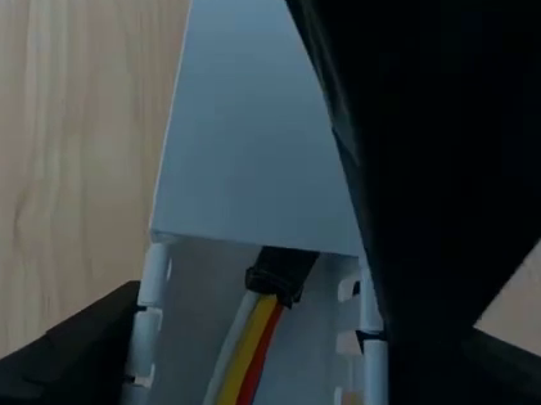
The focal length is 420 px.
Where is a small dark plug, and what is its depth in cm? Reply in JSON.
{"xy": [278, 274], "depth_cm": 11.2}
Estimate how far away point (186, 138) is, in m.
0.100
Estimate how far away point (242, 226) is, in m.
0.096
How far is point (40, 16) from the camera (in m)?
0.162
